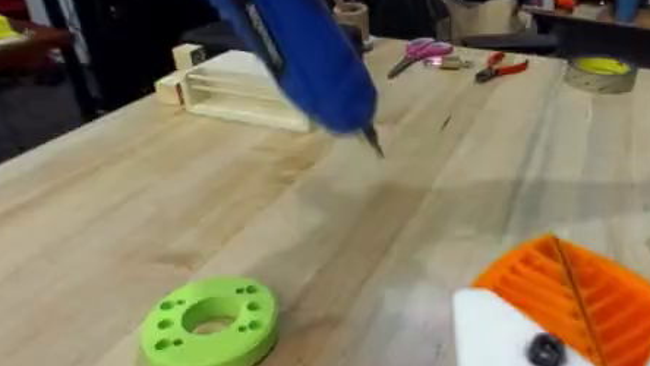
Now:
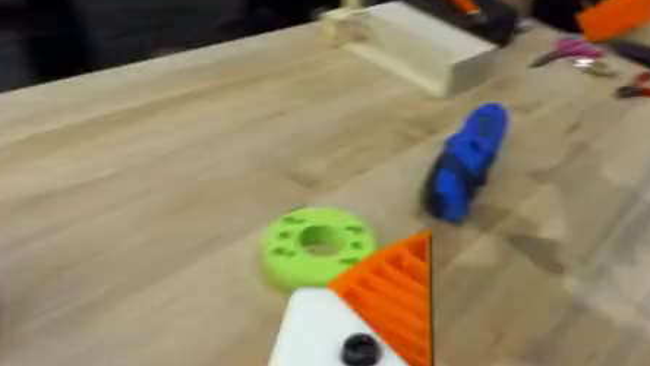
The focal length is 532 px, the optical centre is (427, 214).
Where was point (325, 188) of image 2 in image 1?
[203, 258]
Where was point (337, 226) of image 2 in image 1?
[225, 293]
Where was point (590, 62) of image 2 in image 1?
[442, 59]
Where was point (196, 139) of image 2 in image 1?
[34, 254]
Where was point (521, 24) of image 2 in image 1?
[368, 40]
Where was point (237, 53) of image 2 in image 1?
[65, 149]
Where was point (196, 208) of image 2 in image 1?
[51, 330]
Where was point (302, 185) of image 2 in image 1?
[175, 263]
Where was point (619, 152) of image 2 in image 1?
[496, 131]
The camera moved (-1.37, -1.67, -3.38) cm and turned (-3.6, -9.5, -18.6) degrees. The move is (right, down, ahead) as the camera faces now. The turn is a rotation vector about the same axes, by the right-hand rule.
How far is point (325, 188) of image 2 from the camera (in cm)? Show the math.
Same point in image 1: (203, 258)
Lens distortion: small
Without the rotation = (203, 258) rotated by (3.6, 9.5, 18.6) degrees = (302, 167)
Disparity in x = 302 - 325 = -23 px
Pixels from centre = 302 - 427 = -125 px
Depth = (focal length * move right - pixels from centre * move ahead) / disparity = (532 * (-1.37) - (-125) * (-3.38)) / (-23) = (-728.84 - 422.5) / (-23) = -1151.34 / (-23) = 50.1 cm
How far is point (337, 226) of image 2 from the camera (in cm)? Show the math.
Same point in image 1: (225, 293)
Lens distortion: small
Without the rotation = (225, 293) rotated by (3.6, 9.5, 18.6) degrees = (312, 206)
Disparity in x = 312 - 337 = -25 px
Pixels from centre = 312 - 427 = -115 px
Depth = (focal length * move right - pixels from centre * move ahead) / disparity = (532 * (-1.37) - (-115) * (-3.38)) / (-25) = (-728.84 - 388.7) / (-25) = -1117.54 / (-25) = 44.7 cm
